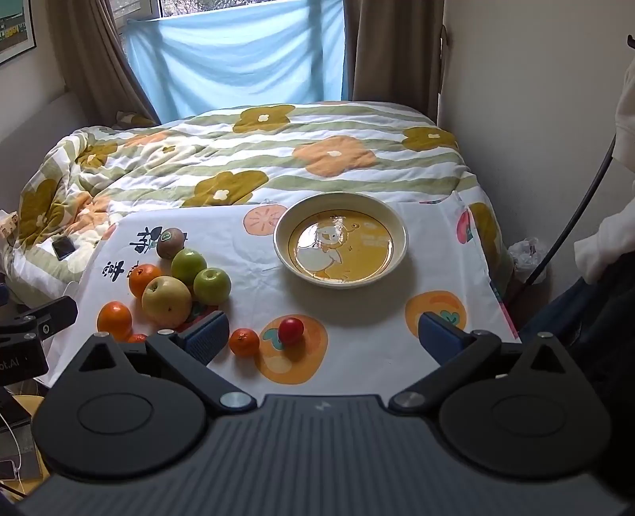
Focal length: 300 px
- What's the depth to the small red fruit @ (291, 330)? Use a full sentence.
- The small red fruit @ (291, 330) is at a depth of 343 millimeters.
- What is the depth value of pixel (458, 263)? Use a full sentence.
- The distance between the lens and pixel (458, 263) is 425 millimeters.
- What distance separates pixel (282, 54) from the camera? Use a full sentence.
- The photo places pixel (282, 54) at a depth of 1393 millimeters.
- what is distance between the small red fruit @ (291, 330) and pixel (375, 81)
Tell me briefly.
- Straight-line distance, the small red fruit @ (291, 330) to pixel (375, 81): 1448 millimeters.
